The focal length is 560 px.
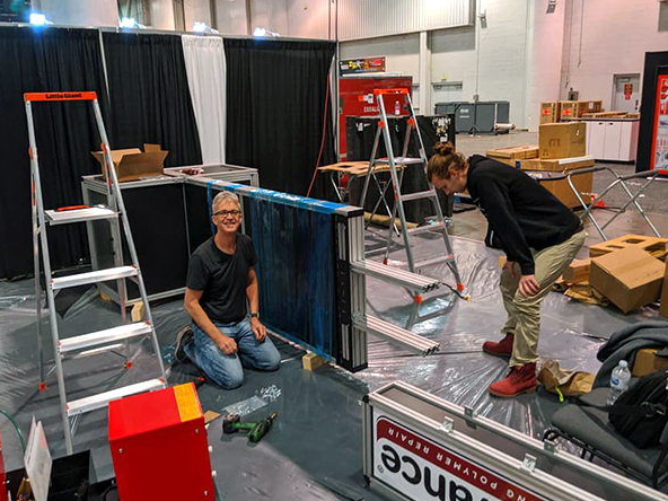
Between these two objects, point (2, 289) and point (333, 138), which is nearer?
point (2, 289)

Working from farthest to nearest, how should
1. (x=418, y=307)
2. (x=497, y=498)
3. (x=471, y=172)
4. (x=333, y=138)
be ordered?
(x=333, y=138), (x=418, y=307), (x=471, y=172), (x=497, y=498)

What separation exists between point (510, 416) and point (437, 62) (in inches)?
530

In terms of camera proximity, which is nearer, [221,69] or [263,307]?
[263,307]

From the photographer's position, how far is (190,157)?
6.43 meters

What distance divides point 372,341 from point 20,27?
4.31 meters

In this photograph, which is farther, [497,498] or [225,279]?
[225,279]

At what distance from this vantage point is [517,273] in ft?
10.9

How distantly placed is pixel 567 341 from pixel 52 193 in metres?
4.88

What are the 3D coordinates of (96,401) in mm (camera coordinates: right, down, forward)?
(-1180, 749, 2812)

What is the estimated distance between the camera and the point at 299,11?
1791cm

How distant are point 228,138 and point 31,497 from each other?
17.4ft

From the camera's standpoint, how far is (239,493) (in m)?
2.45

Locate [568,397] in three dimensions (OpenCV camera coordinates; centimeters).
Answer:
(130, 82, 311)

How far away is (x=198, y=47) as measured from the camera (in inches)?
246

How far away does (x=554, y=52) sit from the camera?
13.4 m

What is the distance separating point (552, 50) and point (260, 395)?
12.8 metres

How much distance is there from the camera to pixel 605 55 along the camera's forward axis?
511 inches

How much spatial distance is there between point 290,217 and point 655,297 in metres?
3.02

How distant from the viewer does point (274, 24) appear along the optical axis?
717 inches

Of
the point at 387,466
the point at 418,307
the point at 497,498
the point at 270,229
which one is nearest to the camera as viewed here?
the point at 497,498

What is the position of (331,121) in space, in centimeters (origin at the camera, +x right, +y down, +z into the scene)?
(-4, -174, 760)

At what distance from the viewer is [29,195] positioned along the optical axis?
5.58 m
